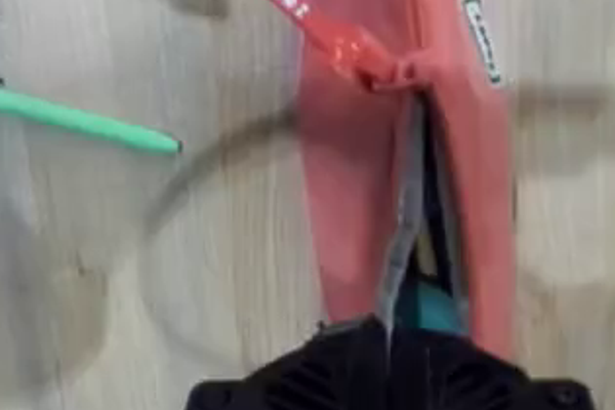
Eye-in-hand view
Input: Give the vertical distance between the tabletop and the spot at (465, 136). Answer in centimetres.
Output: Its height is 8.9 cm.
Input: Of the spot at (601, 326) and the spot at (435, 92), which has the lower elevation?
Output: It's the spot at (601, 326).
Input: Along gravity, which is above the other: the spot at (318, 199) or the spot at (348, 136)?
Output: It's the spot at (348, 136).
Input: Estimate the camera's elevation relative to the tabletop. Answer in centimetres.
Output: The camera is at 33.6 cm.
